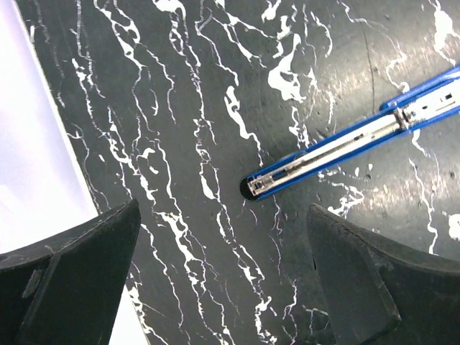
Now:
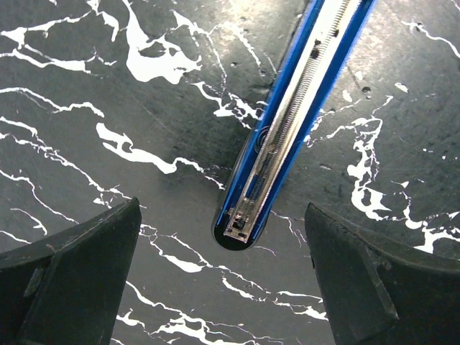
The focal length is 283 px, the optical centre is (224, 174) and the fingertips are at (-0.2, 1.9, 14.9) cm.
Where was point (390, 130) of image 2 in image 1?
[364, 205]
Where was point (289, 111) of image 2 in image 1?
[323, 153]
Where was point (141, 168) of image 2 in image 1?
[231, 123]
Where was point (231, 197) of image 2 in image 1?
[263, 171]
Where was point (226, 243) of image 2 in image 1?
[243, 188]
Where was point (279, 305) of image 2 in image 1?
[233, 253]
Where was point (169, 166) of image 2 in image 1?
[246, 134]
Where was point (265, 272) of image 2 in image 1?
[242, 228]
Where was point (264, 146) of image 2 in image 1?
[299, 160]
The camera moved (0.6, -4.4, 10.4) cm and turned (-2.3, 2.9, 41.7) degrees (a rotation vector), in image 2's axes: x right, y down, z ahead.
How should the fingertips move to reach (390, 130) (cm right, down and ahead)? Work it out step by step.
In image 1: (364, 205)
Lens distortion: small
With the camera's turn undone = (364, 205) rotated by (2.3, -2.9, -41.7) degrees = (330, 100)
Parallax in x = 330 - 390 = -60 px
Pixels from centre = 330 - 224 = 106 px
Depth = (focal length · move right - pixels from centre · move ahead) / parallax = (283 · 0.6 - 106 · 10.4) / (-60) = (169.8 - 1102.4) / (-60) = -932.6 / (-60) = 15.5 cm
Right of the camera = (x - centre x) · depth / focal length = (390 - 224) · 15.5 / 283 = 9.1 cm
Down from the camera = (y - centre y) · depth / focal length = (130 - 174) · 15.5 / 283 = -2.4 cm
From the fingertips = (right, down, depth) - fingertips = (9.1, -2.4, 15.5) - (-0.2, 1.9, 14.9) = (9.3, -4.3, 0.6) cm
If I closed now, would that point be between the fingertips? no
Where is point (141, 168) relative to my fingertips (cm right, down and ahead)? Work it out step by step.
In image 1: (231, 123)
Lens distortion: small
With the camera's turn undone = (231, 123) rotated by (2.3, -2.9, -41.7) degrees = (178, 125)
Parallax in y = 125 - 168 = -43 px
Pixels from centre = 125 - 174 = -49 px
Depth = (focal length · move down - pixels from centre · move ahead) / parallax = (283 · (-4.4) - (-49) · 10.4) / (-43) = (-1245.2 - (-509.6)) / (-43) = -735.6 / (-43) = 17.1 cm
Right of the camera = (x - centre x) · depth / focal length = (141 - 224) · 17.1 / 283 = -5.0 cm
Down from the camera = (y - centre y) · depth / focal length = (168 - 174) · 17.1 / 283 = -0.4 cm
From the fingertips = (right, down, depth) - fingertips = (-5.0, -0.4, 17.1) - (-0.2, 1.9, 14.9) = (-4.8, -2.3, 2.2) cm
If I closed now, would that point be between the fingertips? no
